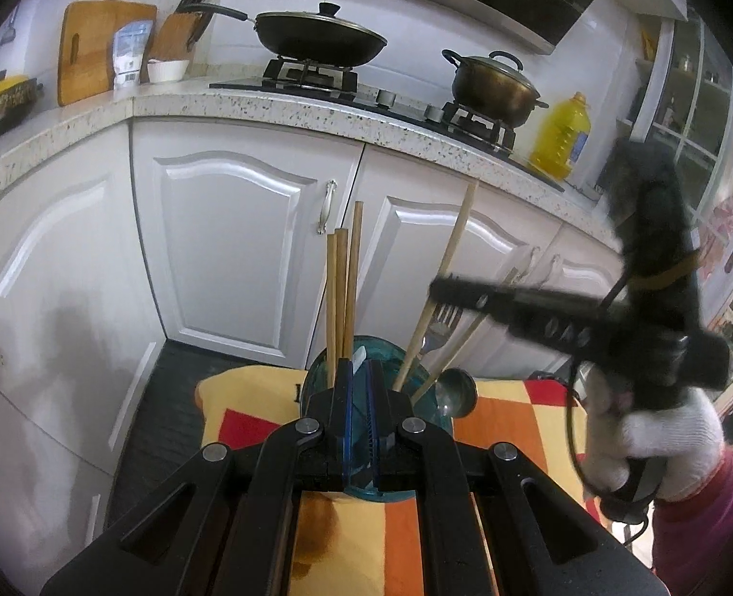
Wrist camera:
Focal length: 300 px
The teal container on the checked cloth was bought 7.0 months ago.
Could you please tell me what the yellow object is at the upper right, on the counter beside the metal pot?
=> It is a yellow plastic bottle.
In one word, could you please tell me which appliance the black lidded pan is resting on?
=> Stove
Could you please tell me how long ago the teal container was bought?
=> The teal container was bought 7.0 months ago.
Depth estimate for the spot at 389,226, please. [inches]
=> About 21.3 inches from the camera.
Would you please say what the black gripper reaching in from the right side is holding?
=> A light wooden stick
For this photo, is the brass pot @ 493,87 or the spot at 363,544 closer to the camera?
=> The spot at 363,544, it seems.
